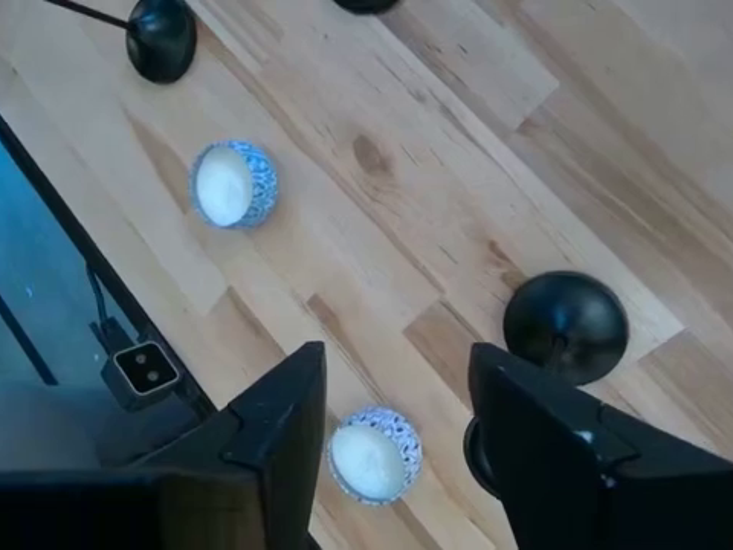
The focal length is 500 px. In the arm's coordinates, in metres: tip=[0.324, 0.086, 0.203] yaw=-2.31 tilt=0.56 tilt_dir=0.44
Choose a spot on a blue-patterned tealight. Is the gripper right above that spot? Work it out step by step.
Blue-patterned tealight: at (232, 173)
Spot straight below the gripper: (558, 260)
Offset right in the image ≈ -0.212 m
Offset up in the image ≈ 0.053 m
Image right, in the arm's axes = (cos(yaw), sin(yaw)) = (cos(-2.31), sin(-2.31)) = (-0.674, -0.739)
Image up, in the arm's axes = (-sin(yaw), cos(yaw)) = (0.739, -0.674)
Move = offset right · image right + offset up · image up = -0.212 · (-0.674, -0.739) + 0.053 · (0.739, -0.674) = (0.182, 0.121) m
New position = tip + move = (0.324, 0.086) + (0.182, 0.121) = (0.506, 0.207) m
Distance to move = √(0.182² + 0.121²) = 0.219 m
Lined up (within 0.02 m)? 0.219 ≥ 0.02, so no
